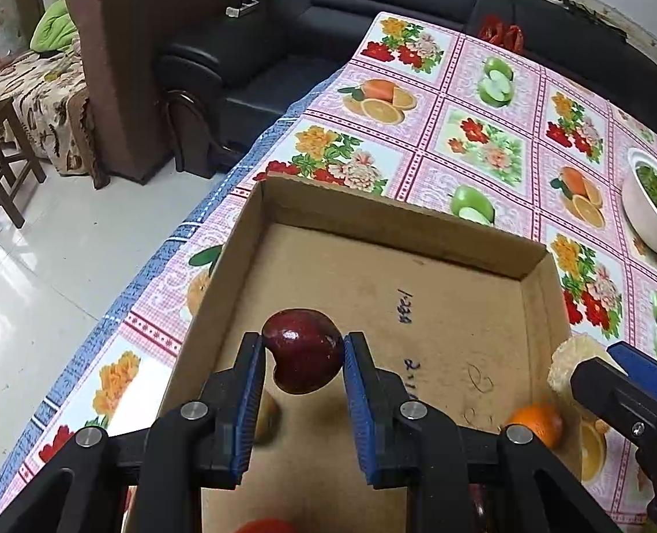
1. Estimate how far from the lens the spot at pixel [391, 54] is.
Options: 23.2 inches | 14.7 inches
14.7 inches
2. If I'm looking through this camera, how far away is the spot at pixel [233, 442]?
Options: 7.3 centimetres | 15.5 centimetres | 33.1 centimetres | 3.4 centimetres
7.3 centimetres
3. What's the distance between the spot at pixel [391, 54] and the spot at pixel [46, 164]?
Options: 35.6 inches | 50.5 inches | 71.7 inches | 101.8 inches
71.7 inches
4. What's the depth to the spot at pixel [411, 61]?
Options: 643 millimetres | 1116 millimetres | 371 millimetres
371 millimetres
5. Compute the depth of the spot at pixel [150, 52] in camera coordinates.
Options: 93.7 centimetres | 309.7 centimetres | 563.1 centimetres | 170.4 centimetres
93.7 centimetres
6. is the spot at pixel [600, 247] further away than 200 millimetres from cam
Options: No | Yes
Yes
